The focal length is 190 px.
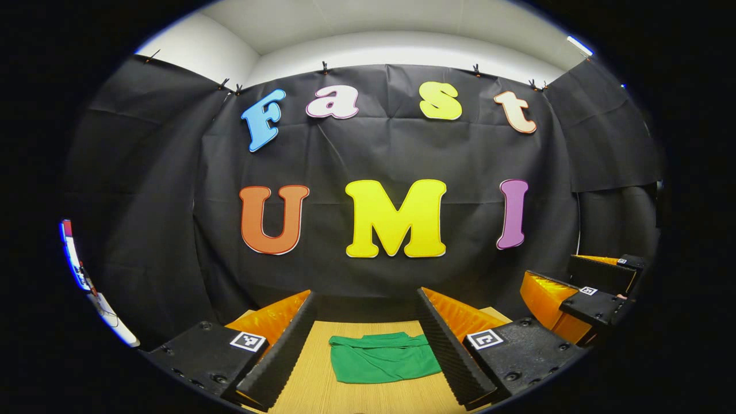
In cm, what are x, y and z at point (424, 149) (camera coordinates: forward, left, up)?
(57.5, -19.4, 23.2)

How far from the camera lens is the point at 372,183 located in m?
0.568

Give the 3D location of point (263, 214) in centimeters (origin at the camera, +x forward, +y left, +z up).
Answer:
(55.5, 35.1, -1.8)

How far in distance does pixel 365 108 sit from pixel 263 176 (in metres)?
0.448

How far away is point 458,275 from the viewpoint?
59.1 cm

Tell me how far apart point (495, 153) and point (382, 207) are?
0.533 metres

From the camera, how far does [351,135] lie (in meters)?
0.564

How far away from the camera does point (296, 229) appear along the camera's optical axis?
1.841 ft

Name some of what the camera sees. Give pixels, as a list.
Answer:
- green cloth shirt (384, 363)
- light wooden table (322, 391)

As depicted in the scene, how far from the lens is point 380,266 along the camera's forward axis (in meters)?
0.576

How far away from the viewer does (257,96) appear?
0.545m

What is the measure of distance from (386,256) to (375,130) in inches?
18.70

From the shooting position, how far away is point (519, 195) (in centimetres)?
56.3

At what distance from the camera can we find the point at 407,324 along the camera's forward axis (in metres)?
0.576

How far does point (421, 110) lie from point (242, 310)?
3.831ft
